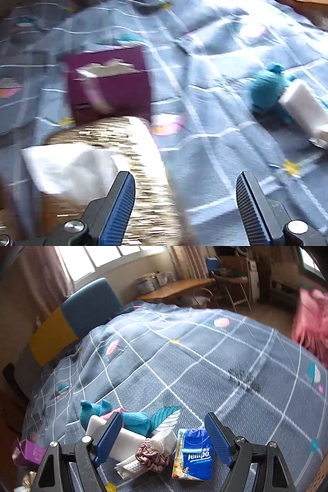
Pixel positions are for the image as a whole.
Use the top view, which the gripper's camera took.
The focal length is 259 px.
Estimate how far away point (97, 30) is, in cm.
62.9
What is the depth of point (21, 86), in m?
0.482
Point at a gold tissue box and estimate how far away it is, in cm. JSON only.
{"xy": [152, 203], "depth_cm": 19.3}
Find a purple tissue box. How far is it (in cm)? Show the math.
Location: (109, 83)
Endpoints: (66, 91), (150, 83)
Apparent size = √((150 - 66)² + (91 - 83)²) = 84 px
Physical size ≈ 9.5 cm
Depth = focal length · physical size / apparent size = 259 · 9.5 / 84 = 29.3 cm
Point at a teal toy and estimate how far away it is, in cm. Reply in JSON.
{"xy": [269, 88], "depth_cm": 41.7}
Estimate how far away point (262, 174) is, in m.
0.344
